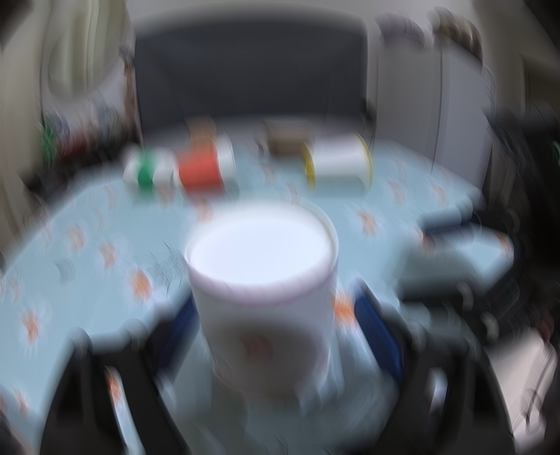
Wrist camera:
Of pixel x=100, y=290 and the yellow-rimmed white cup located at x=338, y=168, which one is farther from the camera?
the yellow-rimmed white cup located at x=338, y=168

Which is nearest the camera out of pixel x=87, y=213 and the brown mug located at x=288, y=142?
Pixel x=87, y=213, by the look of it.

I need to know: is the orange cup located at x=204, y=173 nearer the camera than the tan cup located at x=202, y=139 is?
yep

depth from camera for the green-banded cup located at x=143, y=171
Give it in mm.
About 296 mm.

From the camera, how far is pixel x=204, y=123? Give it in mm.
Somewhere near 933 mm.

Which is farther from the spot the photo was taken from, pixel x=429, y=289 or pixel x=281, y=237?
Pixel x=429, y=289 is the more distant one.

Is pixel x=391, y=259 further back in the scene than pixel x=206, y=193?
nope

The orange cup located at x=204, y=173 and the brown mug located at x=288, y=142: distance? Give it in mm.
Somewhere around 190 mm.

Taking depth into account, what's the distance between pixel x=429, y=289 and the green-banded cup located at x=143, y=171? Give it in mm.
Close to 379 mm.

